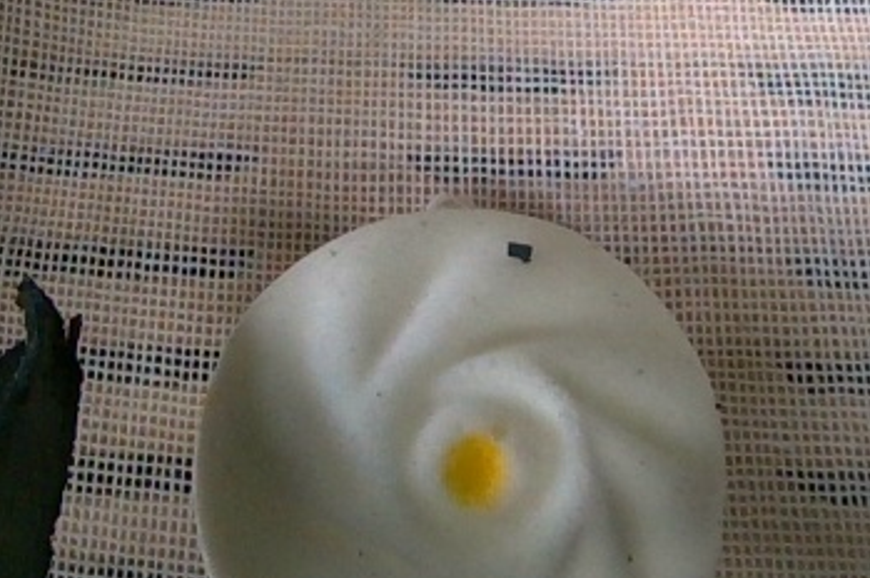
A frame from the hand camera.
camera to the bun distance pls
Measure in inches. No need to be exact. 3 inches
